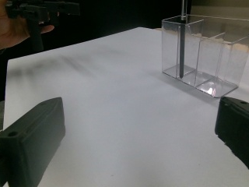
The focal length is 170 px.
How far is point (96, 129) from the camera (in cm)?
22.8
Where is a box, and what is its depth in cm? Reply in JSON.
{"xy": [206, 52], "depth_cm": 23.6}
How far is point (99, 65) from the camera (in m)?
0.405
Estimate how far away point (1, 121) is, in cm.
142.9
